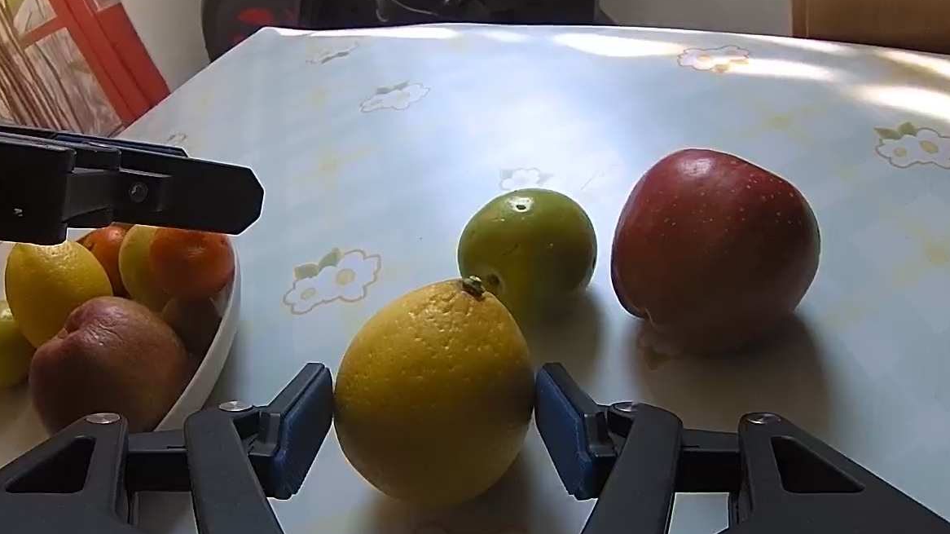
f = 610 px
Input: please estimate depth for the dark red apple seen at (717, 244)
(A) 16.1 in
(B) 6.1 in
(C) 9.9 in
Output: B
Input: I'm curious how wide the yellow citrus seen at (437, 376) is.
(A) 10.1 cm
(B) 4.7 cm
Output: B
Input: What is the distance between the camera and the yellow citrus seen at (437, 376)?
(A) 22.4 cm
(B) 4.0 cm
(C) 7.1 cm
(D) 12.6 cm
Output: D
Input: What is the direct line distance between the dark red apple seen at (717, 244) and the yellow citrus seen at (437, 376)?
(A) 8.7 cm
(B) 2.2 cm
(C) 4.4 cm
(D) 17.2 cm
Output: A
